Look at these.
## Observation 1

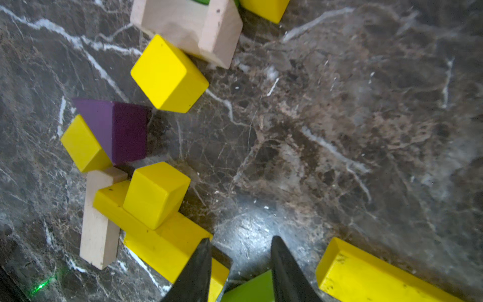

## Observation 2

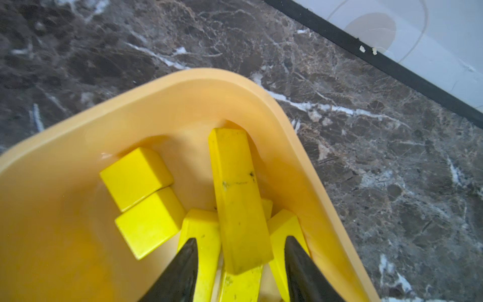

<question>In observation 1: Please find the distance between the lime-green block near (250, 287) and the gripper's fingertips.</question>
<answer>I'd put it at 5 cm.</answer>
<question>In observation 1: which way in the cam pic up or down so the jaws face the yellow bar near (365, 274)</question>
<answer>Down.</answer>
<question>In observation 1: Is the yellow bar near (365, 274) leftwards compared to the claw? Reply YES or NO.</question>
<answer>NO</answer>
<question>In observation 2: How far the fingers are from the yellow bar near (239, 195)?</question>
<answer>About 3 cm.</answer>
